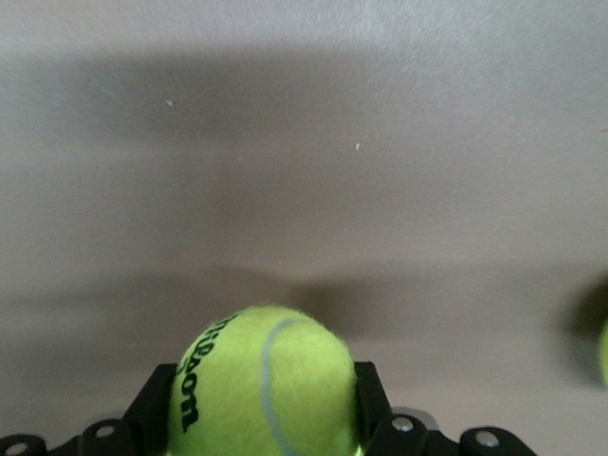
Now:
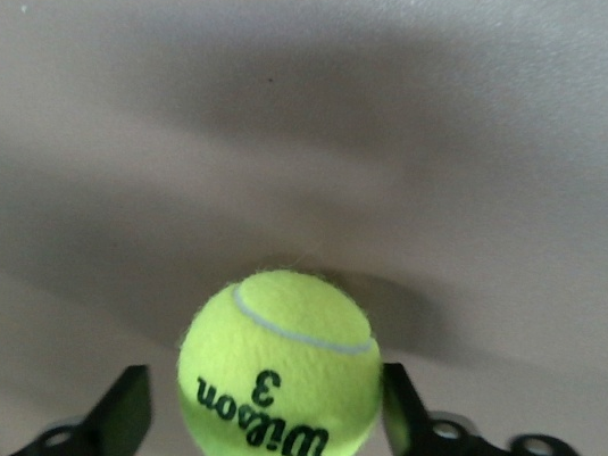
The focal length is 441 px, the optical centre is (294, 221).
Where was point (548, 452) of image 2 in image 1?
on the gripper
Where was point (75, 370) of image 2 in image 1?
hidden
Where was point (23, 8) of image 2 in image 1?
[357, 147]
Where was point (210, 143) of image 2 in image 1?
[554, 200]
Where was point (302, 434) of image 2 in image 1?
out of view
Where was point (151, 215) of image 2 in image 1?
[499, 280]
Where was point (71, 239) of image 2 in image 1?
[416, 330]
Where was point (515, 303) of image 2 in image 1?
out of view
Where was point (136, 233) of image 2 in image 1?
[485, 301]
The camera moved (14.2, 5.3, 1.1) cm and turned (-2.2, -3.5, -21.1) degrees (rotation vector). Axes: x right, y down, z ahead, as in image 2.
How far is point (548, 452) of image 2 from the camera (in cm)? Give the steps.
Same point in image 1: it moves with the camera, so can't triangulate
Depth: about 9.7 cm
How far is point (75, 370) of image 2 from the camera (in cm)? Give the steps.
Same point in image 1: hidden, so can't triangulate
Depth: about 21.4 cm
